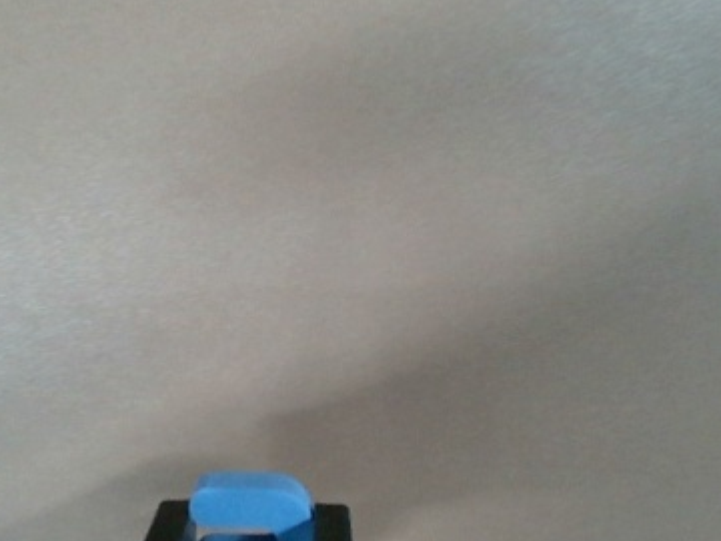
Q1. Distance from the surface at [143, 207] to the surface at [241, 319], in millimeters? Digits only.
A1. 35

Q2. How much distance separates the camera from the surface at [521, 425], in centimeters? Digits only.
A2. 19

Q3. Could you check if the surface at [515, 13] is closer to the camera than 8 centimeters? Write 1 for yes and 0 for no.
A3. 0

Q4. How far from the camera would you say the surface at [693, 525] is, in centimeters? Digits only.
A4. 20

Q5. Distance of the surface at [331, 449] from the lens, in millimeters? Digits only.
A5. 190

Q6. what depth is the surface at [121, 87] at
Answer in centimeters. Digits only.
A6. 18

